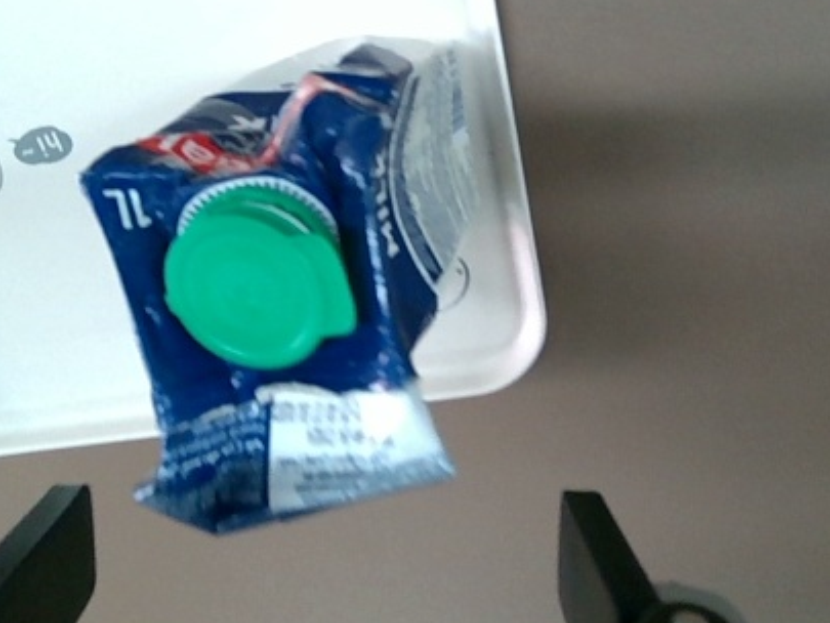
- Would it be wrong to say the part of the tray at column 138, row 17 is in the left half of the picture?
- no
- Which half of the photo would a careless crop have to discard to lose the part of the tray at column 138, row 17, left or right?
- left
